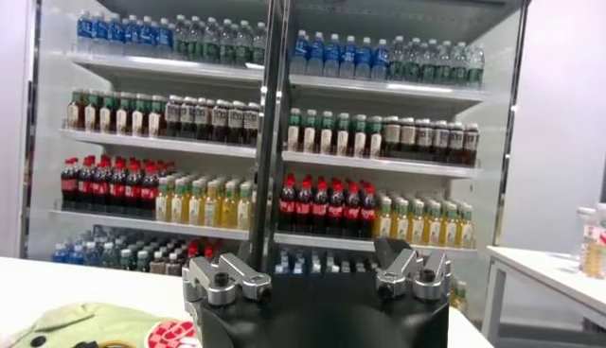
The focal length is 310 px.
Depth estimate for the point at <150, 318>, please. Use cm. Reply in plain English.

The distance from the camera to the point at <150, 318> is 43.3 centimeters.

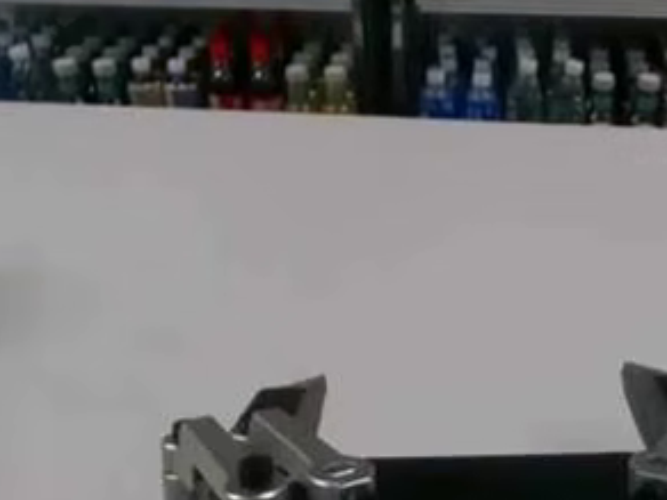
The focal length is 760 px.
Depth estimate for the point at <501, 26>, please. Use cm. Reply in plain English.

The distance from the camera to the point at <501, 26> is 146.4 centimeters.

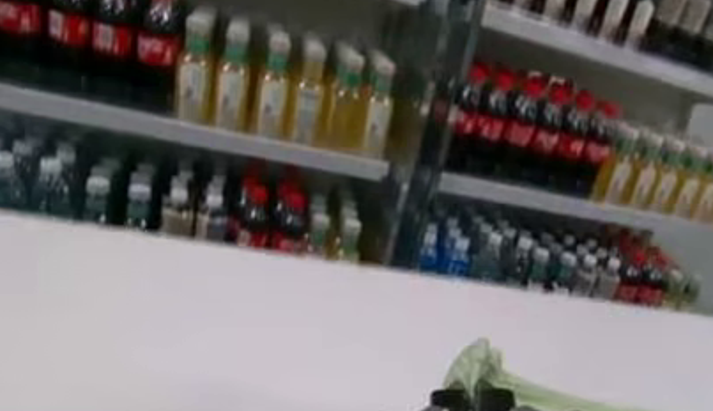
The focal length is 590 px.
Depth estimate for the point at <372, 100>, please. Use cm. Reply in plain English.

The distance from the camera to the point at <372, 100> is 123.5 centimeters.

